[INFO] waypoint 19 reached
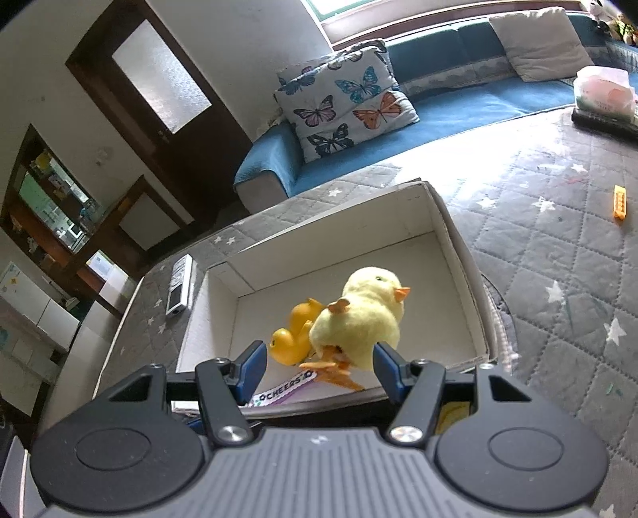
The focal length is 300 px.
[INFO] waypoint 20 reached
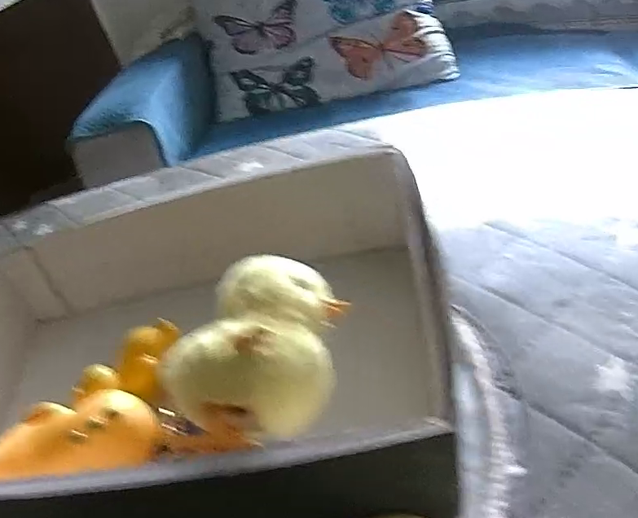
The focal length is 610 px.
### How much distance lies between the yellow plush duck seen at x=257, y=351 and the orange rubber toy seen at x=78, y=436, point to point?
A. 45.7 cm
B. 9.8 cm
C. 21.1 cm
B. 9.8 cm

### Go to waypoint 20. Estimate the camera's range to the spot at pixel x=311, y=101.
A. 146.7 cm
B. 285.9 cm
A. 146.7 cm

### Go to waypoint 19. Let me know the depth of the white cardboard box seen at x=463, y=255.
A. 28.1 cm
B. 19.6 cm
B. 19.6 cm

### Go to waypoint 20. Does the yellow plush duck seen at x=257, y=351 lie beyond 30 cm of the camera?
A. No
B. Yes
A. No

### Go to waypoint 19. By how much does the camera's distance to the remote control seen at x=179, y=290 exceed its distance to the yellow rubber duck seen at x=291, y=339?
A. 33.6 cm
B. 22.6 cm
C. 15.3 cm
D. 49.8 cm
B. 22.6 cm

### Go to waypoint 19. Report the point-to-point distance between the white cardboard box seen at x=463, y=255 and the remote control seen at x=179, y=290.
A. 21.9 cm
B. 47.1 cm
B. 47.1 cm

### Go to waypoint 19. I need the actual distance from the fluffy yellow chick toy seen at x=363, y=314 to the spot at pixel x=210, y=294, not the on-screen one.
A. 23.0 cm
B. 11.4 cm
A. 23.0 cm

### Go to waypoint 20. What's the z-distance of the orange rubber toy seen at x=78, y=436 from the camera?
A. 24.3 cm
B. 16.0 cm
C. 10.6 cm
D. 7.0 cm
A. 24.3 cm

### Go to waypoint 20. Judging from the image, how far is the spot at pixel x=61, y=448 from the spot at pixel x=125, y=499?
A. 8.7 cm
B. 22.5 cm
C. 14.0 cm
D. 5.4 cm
D. 5.4 cm

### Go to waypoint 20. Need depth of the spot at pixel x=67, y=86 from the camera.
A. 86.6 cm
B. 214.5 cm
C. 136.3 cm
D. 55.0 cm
B. 214.5 cm

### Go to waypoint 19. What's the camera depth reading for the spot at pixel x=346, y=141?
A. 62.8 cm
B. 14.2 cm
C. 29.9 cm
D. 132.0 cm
D. 132.0 cm

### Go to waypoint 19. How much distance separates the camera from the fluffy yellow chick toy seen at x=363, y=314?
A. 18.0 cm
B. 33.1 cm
A. 18.0 cm

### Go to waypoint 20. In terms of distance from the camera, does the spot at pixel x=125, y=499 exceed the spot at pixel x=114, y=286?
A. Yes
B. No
B. No

